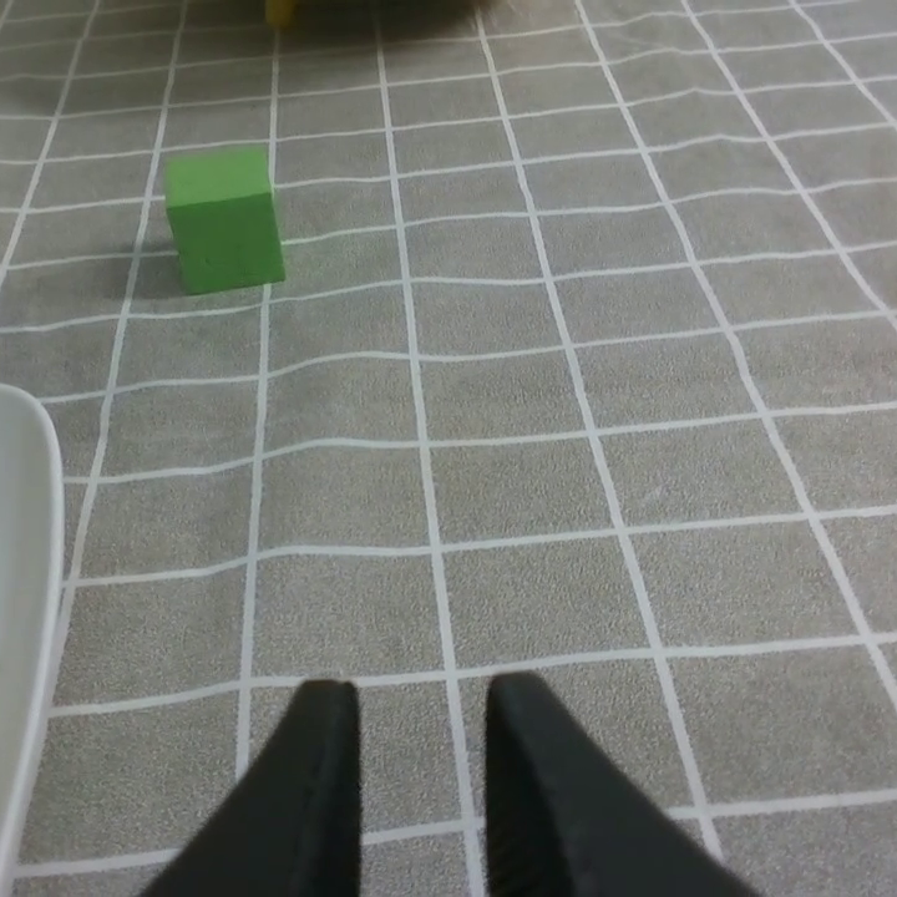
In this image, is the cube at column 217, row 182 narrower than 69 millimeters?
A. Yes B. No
A
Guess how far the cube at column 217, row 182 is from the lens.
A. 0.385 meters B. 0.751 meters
A
